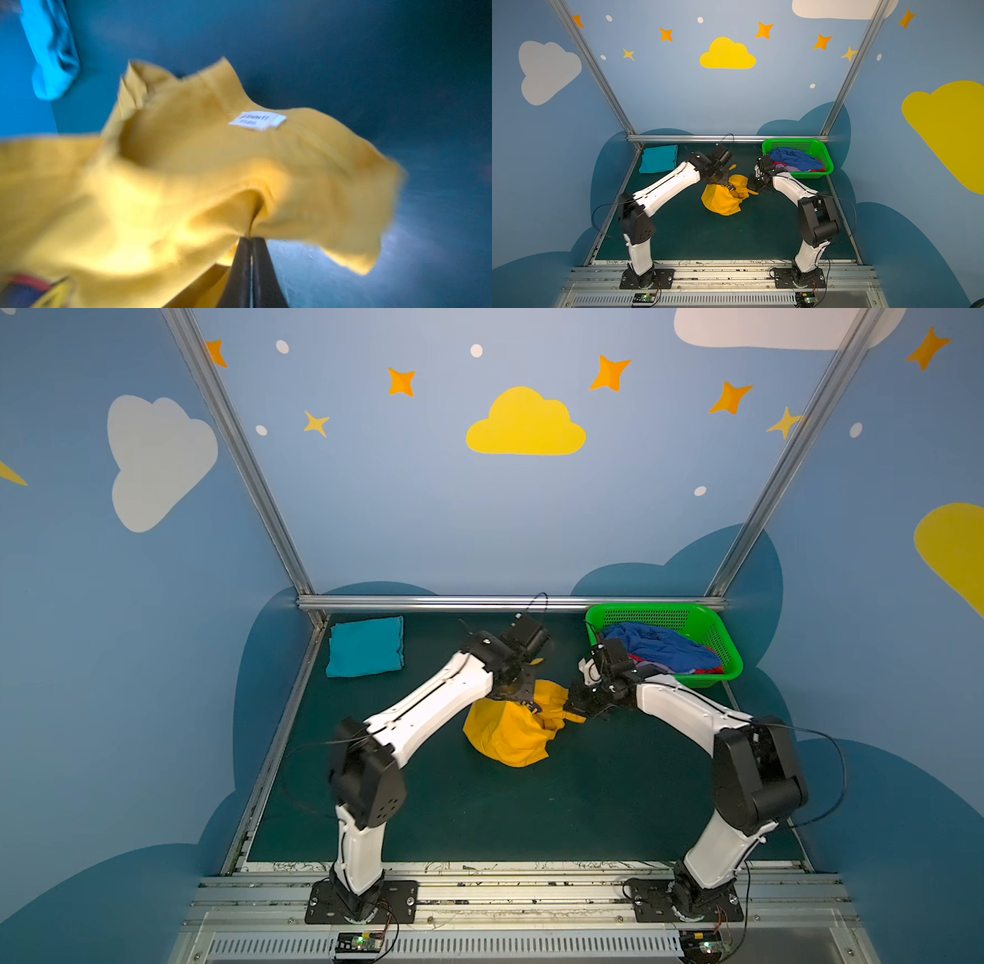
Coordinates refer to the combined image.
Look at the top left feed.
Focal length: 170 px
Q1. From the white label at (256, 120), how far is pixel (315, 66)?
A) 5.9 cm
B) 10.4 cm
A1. A)

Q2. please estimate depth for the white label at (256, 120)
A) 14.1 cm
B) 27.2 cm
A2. A)

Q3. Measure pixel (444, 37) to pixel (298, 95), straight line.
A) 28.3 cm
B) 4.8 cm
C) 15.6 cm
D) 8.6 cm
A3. D)

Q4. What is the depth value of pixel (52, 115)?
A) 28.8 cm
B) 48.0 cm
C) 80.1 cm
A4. B)

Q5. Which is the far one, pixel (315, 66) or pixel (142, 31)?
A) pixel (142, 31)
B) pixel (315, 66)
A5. A)

